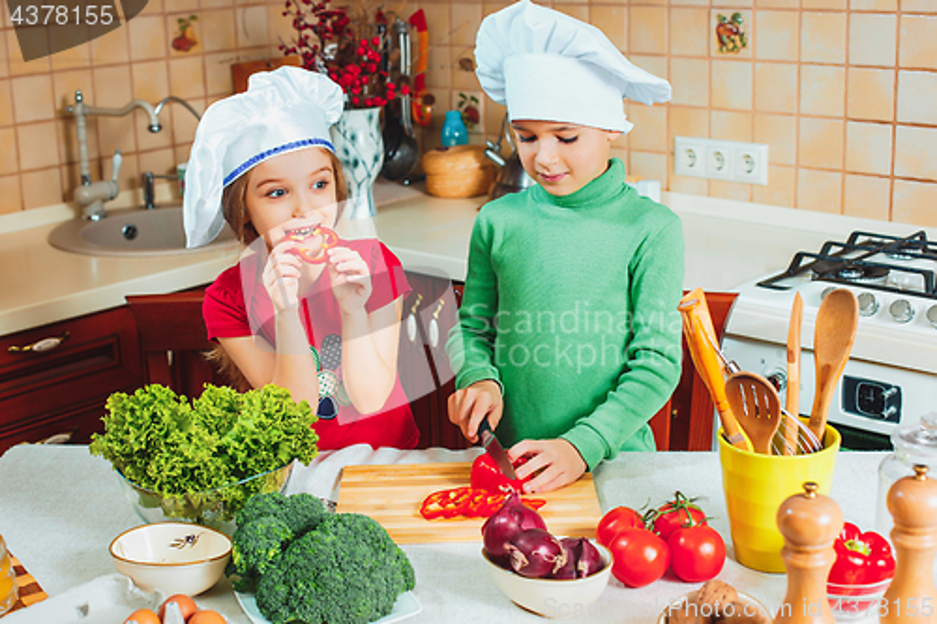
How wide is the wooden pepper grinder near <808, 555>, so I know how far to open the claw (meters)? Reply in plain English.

Approximately 0.05m.

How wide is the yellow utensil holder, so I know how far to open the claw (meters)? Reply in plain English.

Approximately 0.13m.

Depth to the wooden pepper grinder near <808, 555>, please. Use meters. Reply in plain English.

Depth: 1.47m.

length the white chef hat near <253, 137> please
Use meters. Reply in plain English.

Probably 0.29m.

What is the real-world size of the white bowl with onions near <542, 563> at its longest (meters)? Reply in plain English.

Roughly 0.15m.

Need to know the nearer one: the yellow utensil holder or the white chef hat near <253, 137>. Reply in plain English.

It's the yellow utensil holder.

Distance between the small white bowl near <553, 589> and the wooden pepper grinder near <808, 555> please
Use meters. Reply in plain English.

About 0.30m apart.

